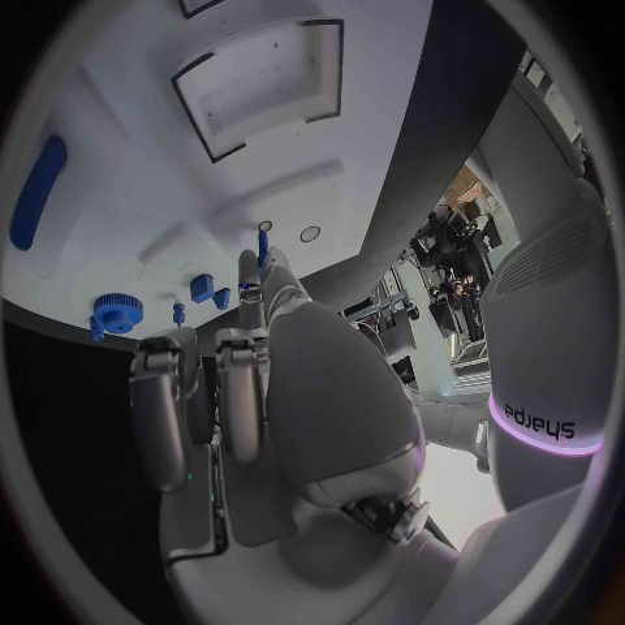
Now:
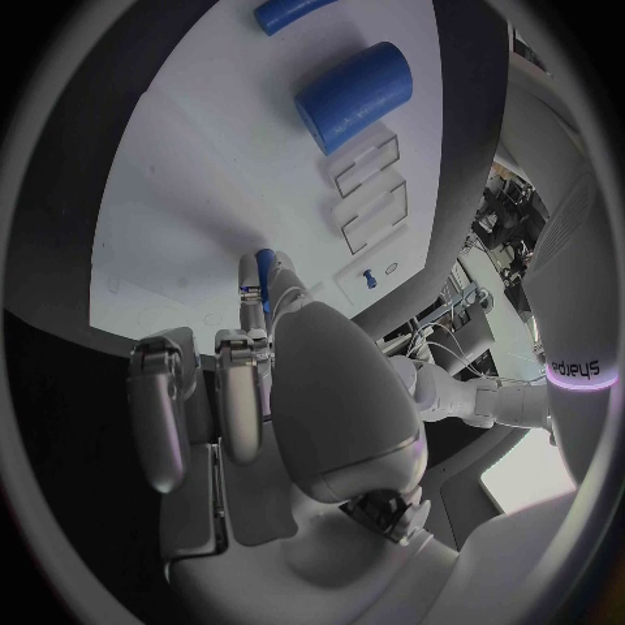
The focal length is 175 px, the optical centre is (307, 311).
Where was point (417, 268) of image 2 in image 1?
[349, 254]
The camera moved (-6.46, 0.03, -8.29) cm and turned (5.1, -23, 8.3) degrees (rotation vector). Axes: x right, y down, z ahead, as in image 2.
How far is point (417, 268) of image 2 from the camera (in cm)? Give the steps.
Same point in image 1: (349, 254)
Lens distortion: too large to triangulate
Estimated depth ~ 30.3 cm
